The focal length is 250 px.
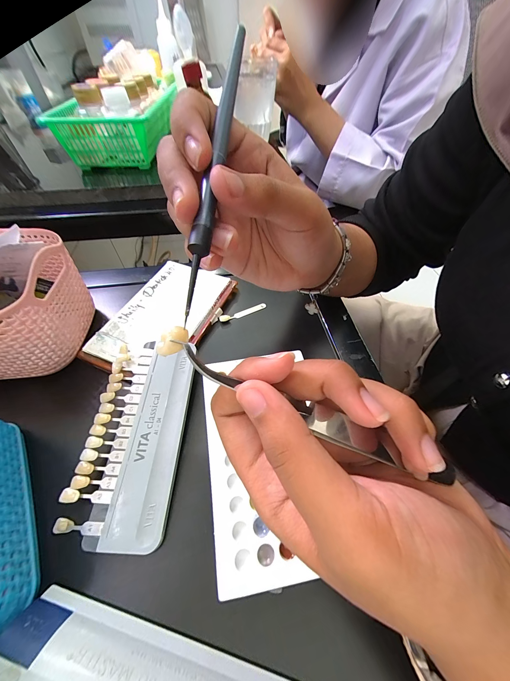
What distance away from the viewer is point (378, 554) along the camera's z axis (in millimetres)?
62

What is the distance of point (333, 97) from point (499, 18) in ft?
1.407

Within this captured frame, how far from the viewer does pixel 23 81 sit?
508 millimetres

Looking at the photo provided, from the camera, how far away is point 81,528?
0.157 meters

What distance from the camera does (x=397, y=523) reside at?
0.067m

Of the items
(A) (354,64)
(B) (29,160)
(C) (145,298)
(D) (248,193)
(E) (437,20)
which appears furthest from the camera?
(B) (29,160)

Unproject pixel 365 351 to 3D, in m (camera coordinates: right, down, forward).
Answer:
(0.109, 0.011, 0.243)

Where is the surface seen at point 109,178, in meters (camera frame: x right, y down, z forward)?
(-0.208, -0.232, 0.352)

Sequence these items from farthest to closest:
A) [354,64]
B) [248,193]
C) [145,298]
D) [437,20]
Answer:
[354,64] → [437,20] → [145,298] → [248,193]

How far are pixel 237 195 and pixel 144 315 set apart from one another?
190mm

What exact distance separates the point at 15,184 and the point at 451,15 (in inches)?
31.20

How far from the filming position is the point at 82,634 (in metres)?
0.124

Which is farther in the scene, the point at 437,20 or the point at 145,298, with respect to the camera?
the point at 437,20

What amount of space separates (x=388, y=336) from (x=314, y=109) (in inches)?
16.96

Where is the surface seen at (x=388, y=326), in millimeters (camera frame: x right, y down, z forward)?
(221, -23, 407)

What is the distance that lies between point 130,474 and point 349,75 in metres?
0.695

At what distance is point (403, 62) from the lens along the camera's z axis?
1.274ft

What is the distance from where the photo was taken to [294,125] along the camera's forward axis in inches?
23.81

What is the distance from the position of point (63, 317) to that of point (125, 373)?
0.235 ft

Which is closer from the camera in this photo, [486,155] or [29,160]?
[486,155]

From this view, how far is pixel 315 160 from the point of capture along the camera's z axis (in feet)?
1.865

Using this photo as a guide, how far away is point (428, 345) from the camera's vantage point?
14.85 inches

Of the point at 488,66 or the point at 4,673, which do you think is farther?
the point at 488,66
